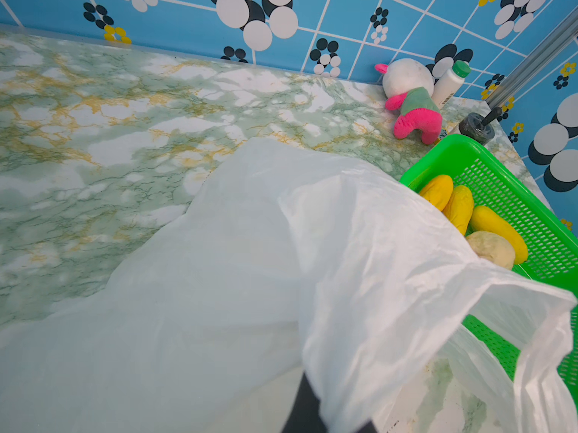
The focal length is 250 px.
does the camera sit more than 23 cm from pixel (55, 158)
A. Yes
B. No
A. Yes
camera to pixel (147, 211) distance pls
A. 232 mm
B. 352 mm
B. 352 mm
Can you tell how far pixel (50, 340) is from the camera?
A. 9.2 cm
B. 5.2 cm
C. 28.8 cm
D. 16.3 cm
C. 28.8 cm
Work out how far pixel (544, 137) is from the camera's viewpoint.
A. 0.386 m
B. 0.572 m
B. 0.572 m
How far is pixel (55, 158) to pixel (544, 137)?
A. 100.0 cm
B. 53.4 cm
A. 100.0 cm
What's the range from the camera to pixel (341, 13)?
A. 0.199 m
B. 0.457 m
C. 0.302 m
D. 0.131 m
B. 0.457 m
